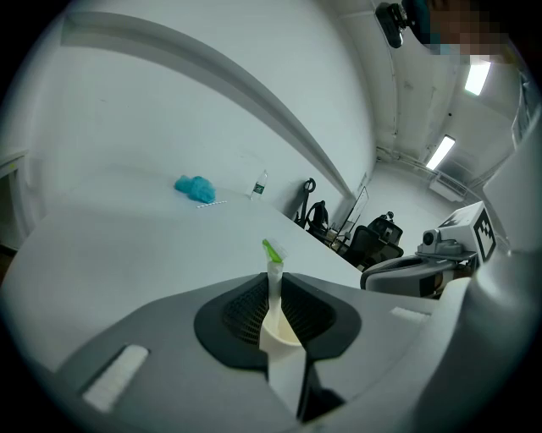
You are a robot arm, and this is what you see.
farther from camera: the surface at (344, 218) or the surface at (236, 208)?

The surface at (344, 218)

farther from camera: the surface at (295, 221) or the surface at (319, 253)?

The surface at (295, 221)

farther from camera: the surface at (262, 128) or the surface at (223, 106)?

The surface at (262, 128)

